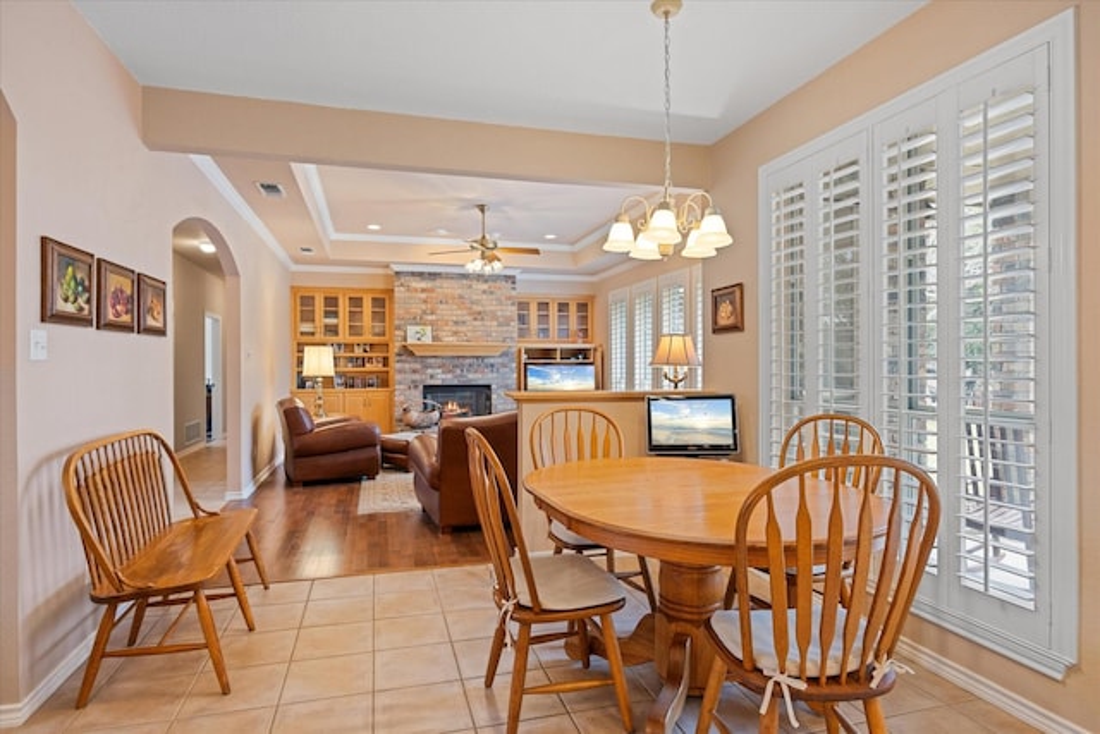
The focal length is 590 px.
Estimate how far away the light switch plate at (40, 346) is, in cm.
213.1
